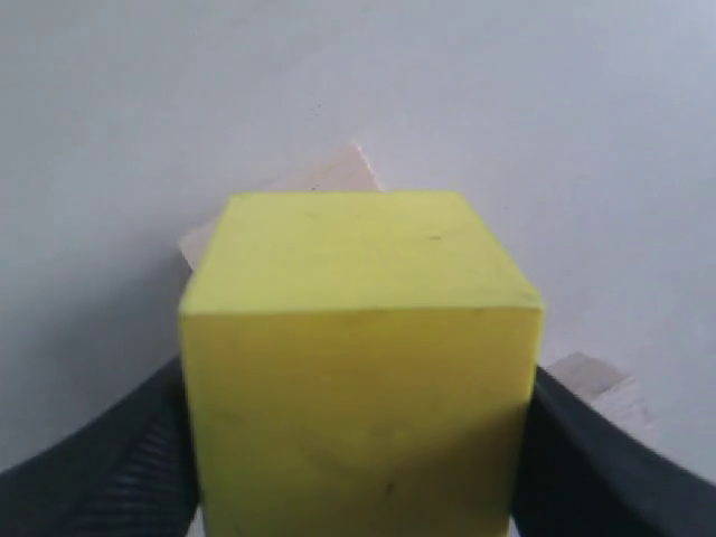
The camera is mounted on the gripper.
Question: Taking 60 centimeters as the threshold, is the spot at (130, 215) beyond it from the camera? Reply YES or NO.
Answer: NO

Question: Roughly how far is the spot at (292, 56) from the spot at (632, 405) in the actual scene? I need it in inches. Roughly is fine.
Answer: 9 inches

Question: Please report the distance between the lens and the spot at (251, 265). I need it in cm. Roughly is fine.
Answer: 9 centimeters

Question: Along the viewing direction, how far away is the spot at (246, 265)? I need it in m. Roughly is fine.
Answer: 0.09 meters

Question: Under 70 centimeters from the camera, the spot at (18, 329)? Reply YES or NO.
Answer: YES

